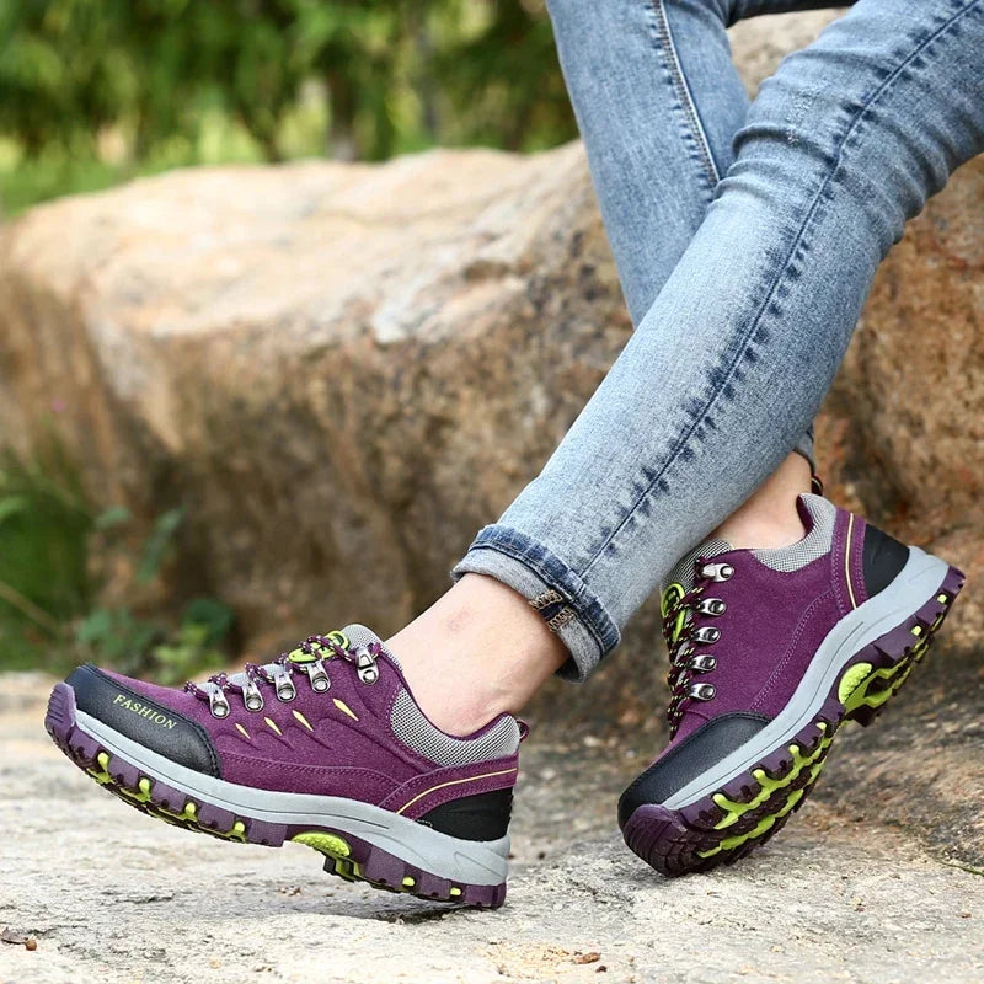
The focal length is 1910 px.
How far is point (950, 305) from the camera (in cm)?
143.2
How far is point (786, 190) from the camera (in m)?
1.119
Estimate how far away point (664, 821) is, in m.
1.063
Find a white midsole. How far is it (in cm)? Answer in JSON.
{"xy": [319, 813], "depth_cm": 106.7}
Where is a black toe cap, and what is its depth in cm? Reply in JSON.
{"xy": [143, 720], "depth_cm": 105.2}
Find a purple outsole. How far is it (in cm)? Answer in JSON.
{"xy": [247, 827], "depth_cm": 105.4}
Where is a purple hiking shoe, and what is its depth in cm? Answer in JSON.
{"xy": [306, 765], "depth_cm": 106.9}
